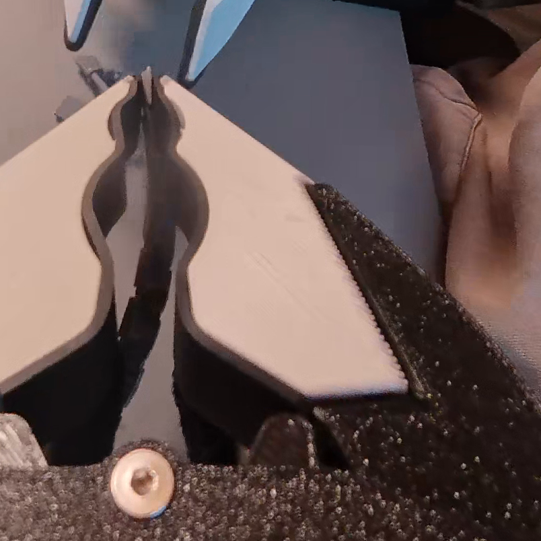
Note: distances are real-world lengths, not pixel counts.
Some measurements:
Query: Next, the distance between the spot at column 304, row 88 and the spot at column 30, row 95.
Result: About 14.3 centimeters
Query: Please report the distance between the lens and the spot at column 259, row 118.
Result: About 25.1 centimeters
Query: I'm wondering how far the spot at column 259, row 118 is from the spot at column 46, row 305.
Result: About 19.6 centimeters
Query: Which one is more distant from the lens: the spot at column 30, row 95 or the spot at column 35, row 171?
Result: The spot at column 30, row 95
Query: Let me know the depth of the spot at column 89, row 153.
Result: About 9.7 centimeters
